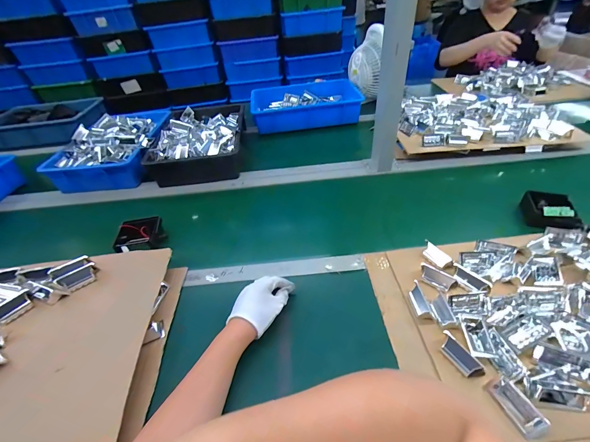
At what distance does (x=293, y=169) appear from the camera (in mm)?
917

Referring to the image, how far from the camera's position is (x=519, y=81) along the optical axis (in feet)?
3.95

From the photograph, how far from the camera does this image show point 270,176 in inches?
35.31

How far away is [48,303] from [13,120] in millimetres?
1285

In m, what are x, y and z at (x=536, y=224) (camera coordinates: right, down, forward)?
(0.518, 0.008, 0.622)

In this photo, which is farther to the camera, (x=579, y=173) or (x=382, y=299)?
(x=579, y=173)

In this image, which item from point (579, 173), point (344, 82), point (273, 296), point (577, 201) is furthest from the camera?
point (344, 82)

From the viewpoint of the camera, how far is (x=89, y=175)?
2.749 feet

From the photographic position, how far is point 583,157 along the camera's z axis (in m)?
0.85

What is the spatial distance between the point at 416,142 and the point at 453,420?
0.81 metres

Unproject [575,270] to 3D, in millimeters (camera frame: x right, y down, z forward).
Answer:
(494, 87, 511)

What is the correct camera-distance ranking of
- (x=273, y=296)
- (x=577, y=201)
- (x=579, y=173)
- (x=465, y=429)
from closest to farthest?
(x=465, y=429), (x=273, y=296), (x=577, y=201), (x=579, y=173)

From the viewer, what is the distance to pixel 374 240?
0.91 m

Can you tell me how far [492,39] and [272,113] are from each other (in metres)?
1.04

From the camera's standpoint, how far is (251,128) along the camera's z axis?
1107 mm

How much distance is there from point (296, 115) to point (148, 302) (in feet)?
2.67

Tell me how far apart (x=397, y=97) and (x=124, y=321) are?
0.76 m

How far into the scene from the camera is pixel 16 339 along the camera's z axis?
0.48 meters

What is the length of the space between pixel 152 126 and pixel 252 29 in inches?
24.77

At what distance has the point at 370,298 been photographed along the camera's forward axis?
0.52 meters

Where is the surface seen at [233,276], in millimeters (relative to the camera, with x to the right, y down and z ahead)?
(-126, 113, 590)

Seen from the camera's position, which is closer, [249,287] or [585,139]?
[249,287]
